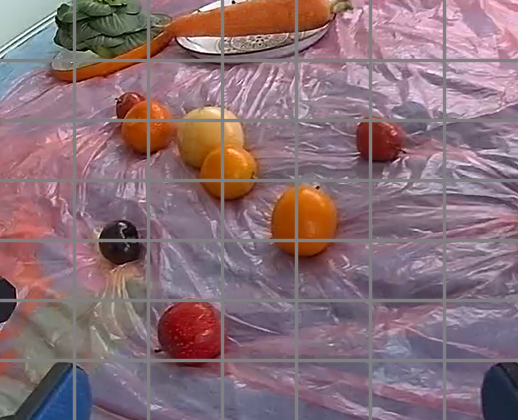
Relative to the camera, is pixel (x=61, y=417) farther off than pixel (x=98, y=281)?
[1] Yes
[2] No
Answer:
[2]
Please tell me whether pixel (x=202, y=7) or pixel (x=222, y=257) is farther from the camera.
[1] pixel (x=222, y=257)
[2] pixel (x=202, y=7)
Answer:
[2]
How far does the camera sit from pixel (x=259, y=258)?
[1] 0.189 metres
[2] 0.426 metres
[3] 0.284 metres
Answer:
[3]
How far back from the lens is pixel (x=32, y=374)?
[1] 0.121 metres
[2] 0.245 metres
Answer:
[2]
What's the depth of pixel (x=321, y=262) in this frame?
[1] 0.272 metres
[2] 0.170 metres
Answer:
[1]
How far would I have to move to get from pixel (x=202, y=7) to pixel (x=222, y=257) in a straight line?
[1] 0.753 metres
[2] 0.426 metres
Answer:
[2]
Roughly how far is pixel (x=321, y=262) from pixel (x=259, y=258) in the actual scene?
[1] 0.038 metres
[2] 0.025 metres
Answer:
[1]
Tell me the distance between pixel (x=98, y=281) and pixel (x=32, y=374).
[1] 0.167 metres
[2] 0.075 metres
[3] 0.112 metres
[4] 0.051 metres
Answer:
[2]
